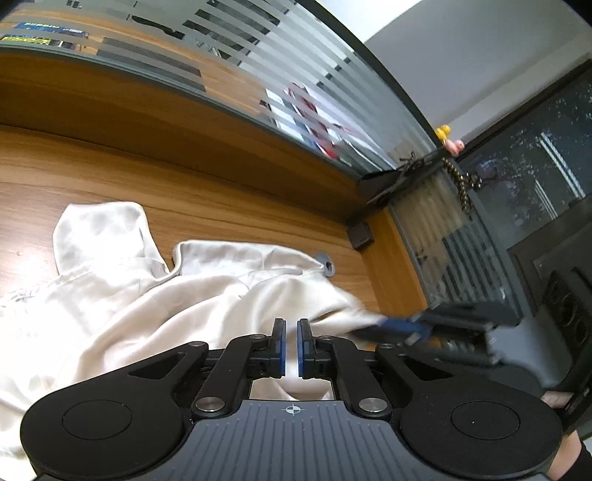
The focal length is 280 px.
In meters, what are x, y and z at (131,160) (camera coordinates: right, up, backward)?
(-0.260, 0.155, -0.371)

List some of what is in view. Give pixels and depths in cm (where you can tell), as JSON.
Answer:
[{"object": "cream hooded garment", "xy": [155, 296], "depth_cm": 27.9}, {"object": "striped glass partition", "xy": [259, 85]}, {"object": "wooden table", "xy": [222, 207], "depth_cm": 46.6}]

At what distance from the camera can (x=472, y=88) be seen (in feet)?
3.195

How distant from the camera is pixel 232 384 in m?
0.068

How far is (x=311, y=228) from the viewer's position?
62.5 centimetres

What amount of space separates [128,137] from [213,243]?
222 mm

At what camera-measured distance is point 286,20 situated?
0.265 metres

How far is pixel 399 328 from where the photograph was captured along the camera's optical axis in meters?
0.195

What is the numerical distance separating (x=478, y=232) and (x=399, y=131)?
282mm

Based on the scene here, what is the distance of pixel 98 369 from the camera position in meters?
0.205

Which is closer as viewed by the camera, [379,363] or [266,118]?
[379,363]

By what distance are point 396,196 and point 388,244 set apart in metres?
0.125

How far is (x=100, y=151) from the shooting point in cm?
33.3

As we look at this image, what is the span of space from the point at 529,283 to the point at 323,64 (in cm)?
117.4

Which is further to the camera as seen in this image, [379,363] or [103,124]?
[103,124]

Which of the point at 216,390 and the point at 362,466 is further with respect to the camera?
the point at 216,390

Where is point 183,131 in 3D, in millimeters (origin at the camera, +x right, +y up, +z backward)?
(-172, 198, -380)

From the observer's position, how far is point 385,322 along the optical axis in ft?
0.656
